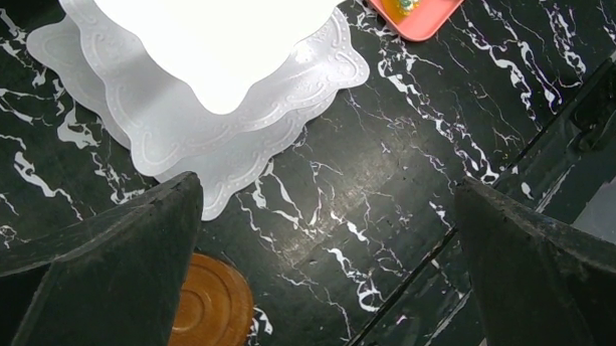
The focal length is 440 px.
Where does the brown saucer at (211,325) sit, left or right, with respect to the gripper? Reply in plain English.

In this image, the brown saucer at (211,325) sits on the gripper's left.

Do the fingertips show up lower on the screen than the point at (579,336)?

No.

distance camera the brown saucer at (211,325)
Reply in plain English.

The z-distance from the camera to the brown saucer at (211,325) is 0.408 m.

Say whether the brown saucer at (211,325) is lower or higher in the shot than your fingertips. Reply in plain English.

In the shot, the brown saucer at (211,325) appears lower than the fingertips.

